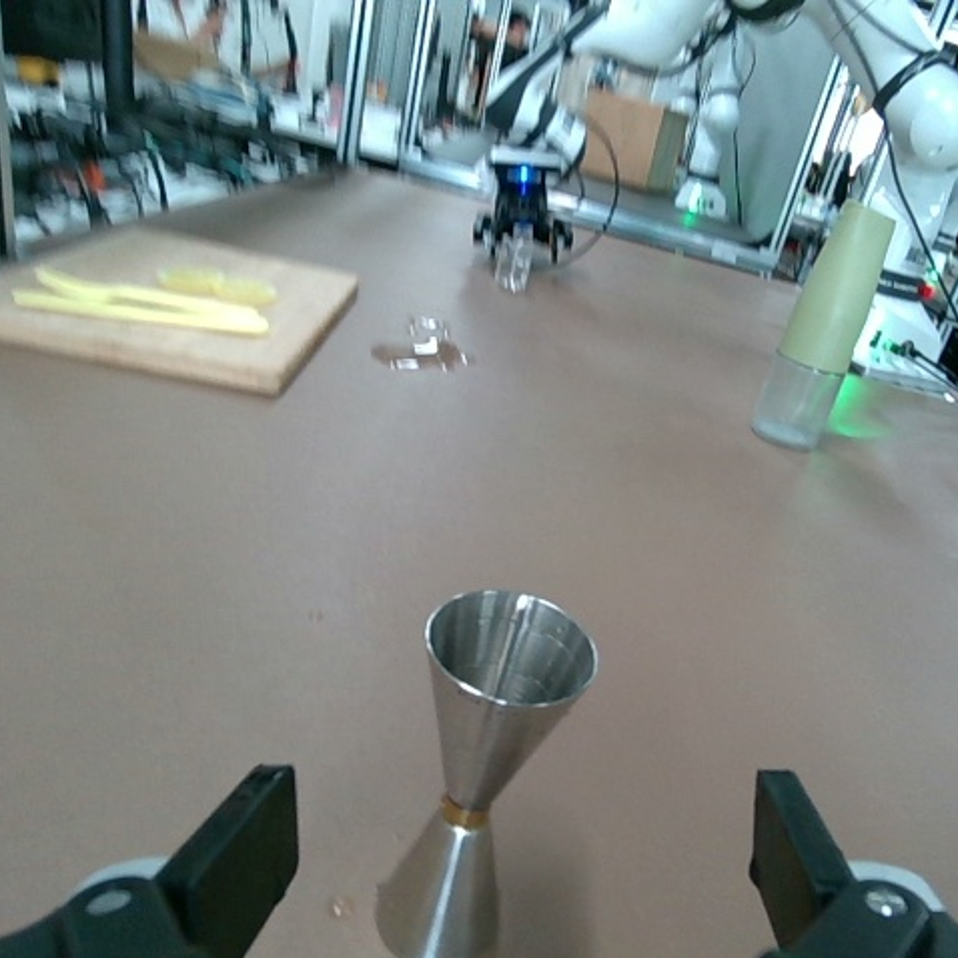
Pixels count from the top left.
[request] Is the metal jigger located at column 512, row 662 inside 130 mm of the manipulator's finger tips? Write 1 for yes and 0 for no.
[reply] 1
